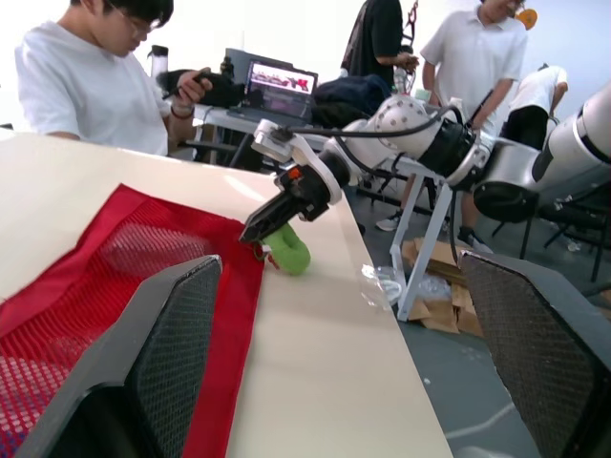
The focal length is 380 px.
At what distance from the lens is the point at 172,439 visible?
67 mm

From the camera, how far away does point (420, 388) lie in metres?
0.30

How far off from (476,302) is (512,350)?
0.065 feet

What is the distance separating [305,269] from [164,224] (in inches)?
6.26

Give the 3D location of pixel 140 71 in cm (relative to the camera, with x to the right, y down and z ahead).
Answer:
(-48.1, -46.6, 107.7)

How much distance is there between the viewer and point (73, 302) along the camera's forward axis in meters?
0.29

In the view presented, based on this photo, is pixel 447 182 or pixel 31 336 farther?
pixel 447 182

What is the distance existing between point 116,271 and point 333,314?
0.20 metres

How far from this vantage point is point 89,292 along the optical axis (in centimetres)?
30.4

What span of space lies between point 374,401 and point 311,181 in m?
0.22

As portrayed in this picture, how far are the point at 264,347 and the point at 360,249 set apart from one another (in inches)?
9.00

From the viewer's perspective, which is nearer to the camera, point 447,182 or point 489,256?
point 489,256

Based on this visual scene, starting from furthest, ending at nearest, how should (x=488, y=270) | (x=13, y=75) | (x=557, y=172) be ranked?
(x=13, y=75), (x=557, y=172), (x=488, y=270)

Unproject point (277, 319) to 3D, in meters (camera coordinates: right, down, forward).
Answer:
(-0.027, 0.079, 0.340)

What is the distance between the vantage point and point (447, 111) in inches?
16.03

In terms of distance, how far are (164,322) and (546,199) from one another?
420 millimetres

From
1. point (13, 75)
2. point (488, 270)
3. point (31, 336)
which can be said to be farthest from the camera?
point (13, 75)

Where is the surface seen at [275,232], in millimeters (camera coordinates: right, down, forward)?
(-34, 1, 409)

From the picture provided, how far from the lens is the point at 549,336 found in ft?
0.22

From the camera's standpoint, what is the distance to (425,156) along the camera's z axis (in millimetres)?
416

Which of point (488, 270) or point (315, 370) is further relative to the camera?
point (315, 370)

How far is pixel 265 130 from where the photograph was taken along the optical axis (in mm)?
391

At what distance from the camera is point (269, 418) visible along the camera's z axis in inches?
9.62
